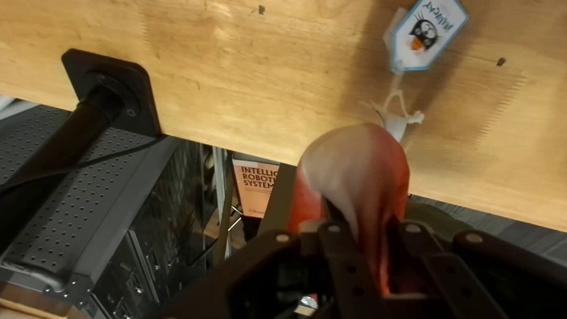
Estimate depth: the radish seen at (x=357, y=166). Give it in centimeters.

The camera is 15.6 cm from the radish seen at (x=357, y=166).

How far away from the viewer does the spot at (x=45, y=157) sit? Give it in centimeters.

27.2 cm from the camera.

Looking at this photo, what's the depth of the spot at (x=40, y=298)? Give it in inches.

The spot at (x=40, y=298) sits about 31.7 in away.

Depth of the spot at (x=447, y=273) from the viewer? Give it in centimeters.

I'd say 9.5 cm.

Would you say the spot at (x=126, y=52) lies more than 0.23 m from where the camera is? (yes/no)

Yes

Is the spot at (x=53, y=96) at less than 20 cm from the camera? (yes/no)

No

